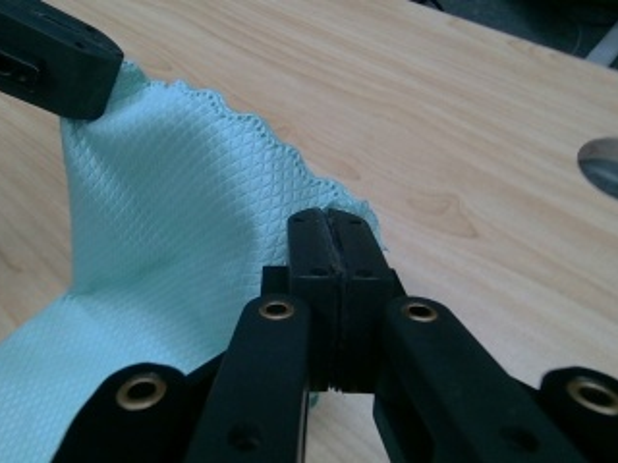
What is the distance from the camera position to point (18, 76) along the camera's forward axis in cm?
11.2

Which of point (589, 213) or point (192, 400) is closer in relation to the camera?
point (192, 400)

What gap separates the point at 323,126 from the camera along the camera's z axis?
0.258 metres

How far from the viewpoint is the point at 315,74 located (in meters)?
0.288

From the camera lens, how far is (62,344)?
0.179 m

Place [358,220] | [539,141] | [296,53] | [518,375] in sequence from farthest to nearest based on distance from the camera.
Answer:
1. [296,53]
2. [539,141]
3. [518,375]
4. [358,220]

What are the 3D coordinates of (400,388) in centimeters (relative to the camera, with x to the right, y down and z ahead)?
(1.5, 2.6, 7.1)

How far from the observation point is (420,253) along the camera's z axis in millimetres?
207

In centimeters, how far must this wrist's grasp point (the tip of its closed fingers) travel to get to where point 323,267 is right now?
3.1

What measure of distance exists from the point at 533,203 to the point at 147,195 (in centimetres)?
19.2

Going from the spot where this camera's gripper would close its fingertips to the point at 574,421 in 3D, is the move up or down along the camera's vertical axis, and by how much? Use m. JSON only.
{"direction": "down", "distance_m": 0.017}

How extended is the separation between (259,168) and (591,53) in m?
1.578

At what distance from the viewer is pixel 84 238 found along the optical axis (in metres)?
0.160

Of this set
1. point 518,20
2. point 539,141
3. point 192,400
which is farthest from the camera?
point 518,20

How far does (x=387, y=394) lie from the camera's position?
0.250ft

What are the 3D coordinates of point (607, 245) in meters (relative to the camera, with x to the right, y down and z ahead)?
(0.144, 0.007, 0.208)

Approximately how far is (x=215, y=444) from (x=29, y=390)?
168 millimetres

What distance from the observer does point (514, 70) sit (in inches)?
11.29

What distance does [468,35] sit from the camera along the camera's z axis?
311mm

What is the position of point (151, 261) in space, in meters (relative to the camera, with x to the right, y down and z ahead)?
(-0.060, 0.011, 0.158)

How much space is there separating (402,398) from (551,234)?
178 mm

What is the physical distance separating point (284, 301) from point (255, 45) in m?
0.281

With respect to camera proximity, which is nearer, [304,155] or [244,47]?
[304,155]

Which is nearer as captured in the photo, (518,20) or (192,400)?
(192,400)

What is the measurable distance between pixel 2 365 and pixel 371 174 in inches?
7.82

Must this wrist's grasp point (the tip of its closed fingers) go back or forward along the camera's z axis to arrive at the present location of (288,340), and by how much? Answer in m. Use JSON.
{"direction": "back", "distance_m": 0.049}

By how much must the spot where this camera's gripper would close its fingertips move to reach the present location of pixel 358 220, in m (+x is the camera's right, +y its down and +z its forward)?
(0.008, -0.009, -0.011)
